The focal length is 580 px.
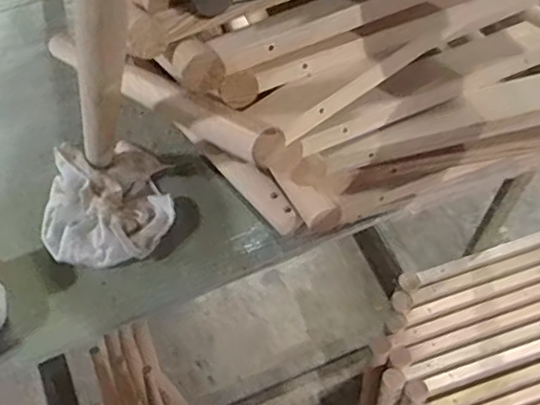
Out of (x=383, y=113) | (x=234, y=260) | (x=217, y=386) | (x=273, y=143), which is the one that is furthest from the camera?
(x=217, y=386)

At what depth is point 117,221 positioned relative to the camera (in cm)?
67.8

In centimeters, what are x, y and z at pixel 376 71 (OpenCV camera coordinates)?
(10.3, -12.8, 57.8)

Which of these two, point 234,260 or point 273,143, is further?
point 234,260

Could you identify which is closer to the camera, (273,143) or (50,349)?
(273,143)

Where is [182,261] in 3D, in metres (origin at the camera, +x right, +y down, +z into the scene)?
(-0.106, 0.072, 0.702)

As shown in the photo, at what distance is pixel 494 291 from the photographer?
108.5 centimetres

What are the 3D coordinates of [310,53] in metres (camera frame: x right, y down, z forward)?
(0.039, -0.143, 0.567)

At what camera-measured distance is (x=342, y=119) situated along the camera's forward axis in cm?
57.7

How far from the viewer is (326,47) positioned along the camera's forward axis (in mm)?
570

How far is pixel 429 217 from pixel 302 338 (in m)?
0.47

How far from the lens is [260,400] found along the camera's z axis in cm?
135.8

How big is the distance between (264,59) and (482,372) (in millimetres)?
730

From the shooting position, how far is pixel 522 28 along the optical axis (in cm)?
66.4

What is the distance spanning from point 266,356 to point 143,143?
787mm

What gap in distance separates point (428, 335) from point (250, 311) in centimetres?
55.5

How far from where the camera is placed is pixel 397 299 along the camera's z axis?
1.07 m

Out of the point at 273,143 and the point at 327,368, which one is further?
the point at 327,368

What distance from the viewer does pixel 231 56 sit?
560mm

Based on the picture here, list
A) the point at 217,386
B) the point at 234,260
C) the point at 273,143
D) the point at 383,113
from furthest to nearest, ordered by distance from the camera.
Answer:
the point at 217,386, the point at 234,260, the point at 383,113, the point at 273,143

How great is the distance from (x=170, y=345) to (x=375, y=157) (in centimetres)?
102.7

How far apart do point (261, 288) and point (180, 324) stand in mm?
229

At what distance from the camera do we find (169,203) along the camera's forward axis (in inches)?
28.41
